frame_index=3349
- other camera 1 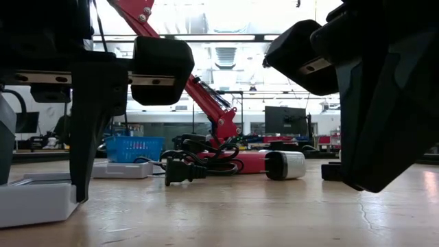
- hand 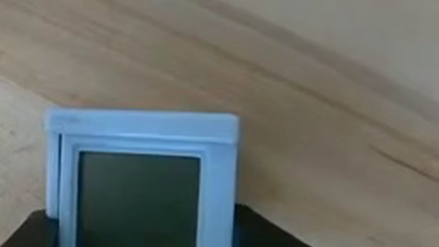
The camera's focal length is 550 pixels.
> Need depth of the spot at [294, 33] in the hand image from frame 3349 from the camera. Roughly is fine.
10 cm.
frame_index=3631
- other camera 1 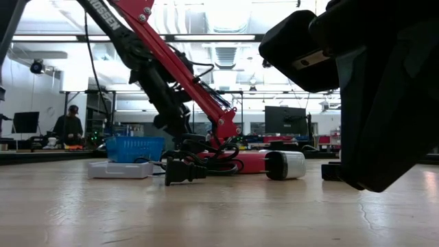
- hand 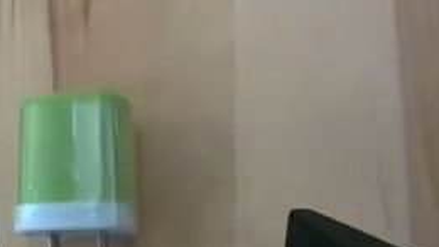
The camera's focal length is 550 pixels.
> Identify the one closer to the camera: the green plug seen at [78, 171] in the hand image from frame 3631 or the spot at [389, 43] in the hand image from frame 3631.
The green plug seen at [78, 171] in the hand image from frame 3631.
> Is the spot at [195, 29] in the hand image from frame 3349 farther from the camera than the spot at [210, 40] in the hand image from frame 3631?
No.
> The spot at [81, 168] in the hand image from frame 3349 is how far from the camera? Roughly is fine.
9 cm.
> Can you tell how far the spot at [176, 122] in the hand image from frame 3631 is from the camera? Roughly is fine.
16 cm.
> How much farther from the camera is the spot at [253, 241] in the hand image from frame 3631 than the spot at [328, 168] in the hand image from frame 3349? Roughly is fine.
5 cm.
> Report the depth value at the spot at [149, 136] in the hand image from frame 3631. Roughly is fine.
16 cm.
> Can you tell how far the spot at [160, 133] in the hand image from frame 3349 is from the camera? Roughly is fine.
9 cm.
